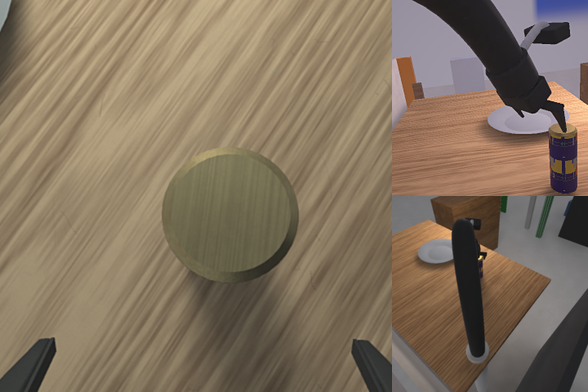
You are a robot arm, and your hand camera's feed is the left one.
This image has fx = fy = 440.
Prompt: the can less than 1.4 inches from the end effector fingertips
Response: nope

